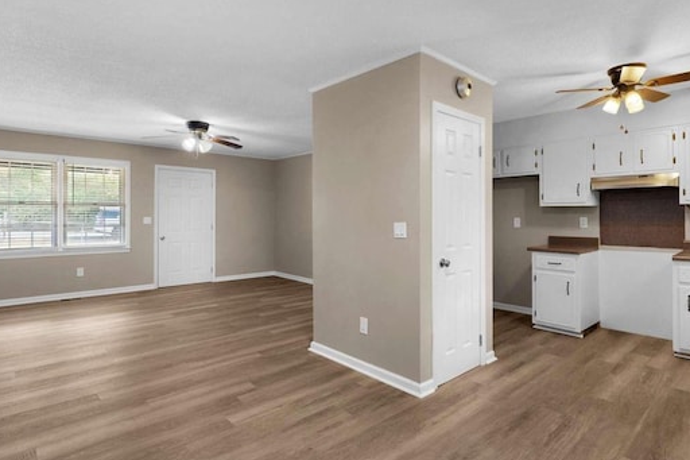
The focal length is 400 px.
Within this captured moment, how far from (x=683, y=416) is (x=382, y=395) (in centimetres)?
195

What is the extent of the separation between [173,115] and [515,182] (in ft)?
14.5

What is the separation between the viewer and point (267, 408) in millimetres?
2810

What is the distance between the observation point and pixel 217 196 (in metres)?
7.94

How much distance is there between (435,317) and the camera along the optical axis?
9.79ft

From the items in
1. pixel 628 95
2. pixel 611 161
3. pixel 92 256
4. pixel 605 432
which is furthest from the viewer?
pixel 92 256

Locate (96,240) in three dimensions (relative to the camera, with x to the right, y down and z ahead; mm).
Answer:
(-3958, 161, 6695)

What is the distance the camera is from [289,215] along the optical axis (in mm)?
8266

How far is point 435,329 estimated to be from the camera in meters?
2.99

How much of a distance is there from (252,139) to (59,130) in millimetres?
2634

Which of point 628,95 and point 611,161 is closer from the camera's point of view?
point 628,95

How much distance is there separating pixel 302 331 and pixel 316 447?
7.41ft

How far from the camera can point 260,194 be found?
8.50 meters

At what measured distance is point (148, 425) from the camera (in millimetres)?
2628

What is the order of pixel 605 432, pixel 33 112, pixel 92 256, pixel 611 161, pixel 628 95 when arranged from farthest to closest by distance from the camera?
pixel 92 256 → pixel 33 112 → pixel 611 161 → pixel 628 95 → pixel 605 432

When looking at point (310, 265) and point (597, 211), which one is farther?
point (310, 265)

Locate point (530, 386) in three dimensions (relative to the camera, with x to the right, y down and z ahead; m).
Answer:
(1.40, 1.17, 2.97)

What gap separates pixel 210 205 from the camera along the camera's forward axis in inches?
310

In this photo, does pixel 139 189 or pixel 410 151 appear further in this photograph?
pixel 139 189

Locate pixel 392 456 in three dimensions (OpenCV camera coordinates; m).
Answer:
(0.27, 1.23, 2.20)

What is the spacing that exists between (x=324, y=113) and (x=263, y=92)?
77 cm

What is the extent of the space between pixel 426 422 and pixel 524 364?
1346 mm

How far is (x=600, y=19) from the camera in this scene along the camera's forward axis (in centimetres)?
236
